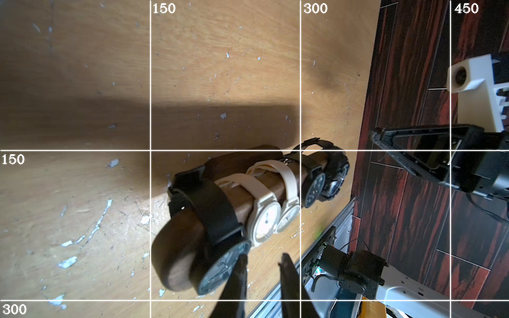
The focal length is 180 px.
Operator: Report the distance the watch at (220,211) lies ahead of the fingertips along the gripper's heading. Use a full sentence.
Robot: The gripper's remaining advance to be level with the watch at (220,211) is 0.019 meters.
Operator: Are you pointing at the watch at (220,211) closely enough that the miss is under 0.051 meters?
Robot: Yep.
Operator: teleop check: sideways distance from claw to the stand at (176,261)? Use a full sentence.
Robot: The lateral offset of the stand at (176,261) from the gripper fingertips is 0.043 meters to the left.
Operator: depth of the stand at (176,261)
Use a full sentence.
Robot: From where the picture was taken, the stand at (176,261) is about 0.091 meters away.
